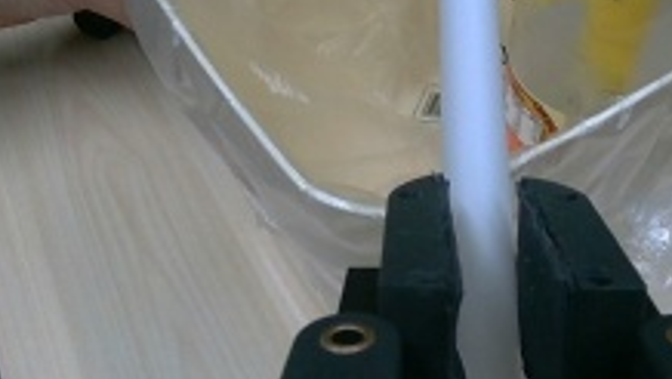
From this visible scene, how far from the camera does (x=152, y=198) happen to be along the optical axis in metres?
0.326

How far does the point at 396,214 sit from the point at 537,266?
20 mm

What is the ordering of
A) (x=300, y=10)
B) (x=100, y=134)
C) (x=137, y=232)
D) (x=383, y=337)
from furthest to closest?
(x=100, y=134) → (x=137, y=232) → (x=300, y=10) → (x=383, y=337)

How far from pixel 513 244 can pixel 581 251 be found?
0.084 feet

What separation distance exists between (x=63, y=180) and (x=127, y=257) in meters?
0.061

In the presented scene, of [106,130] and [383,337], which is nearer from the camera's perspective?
[383,337]

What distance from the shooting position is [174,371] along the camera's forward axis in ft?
0.899

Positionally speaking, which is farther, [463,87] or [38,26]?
[38,26]

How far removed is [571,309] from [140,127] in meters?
0.312

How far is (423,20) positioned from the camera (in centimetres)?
30.5

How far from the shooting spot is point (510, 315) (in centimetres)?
9.7

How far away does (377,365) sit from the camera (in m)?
0.067

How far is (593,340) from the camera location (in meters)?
0.073

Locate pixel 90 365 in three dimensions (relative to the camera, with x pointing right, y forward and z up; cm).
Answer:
(-9.6, 28.1, -7.0)

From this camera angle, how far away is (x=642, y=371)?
0.066m

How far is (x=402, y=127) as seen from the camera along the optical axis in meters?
0.315

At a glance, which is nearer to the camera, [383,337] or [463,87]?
[383,337]

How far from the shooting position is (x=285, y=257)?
298 mm

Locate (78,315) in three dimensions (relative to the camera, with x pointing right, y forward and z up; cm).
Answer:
(-10.6, 29.5, -5.3)

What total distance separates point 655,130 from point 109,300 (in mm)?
232

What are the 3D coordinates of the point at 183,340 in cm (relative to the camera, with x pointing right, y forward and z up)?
(-6.0, 28.1, -6.1)

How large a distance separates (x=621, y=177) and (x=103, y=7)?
0.866 ft

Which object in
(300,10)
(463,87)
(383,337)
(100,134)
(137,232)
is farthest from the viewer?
(100,134)
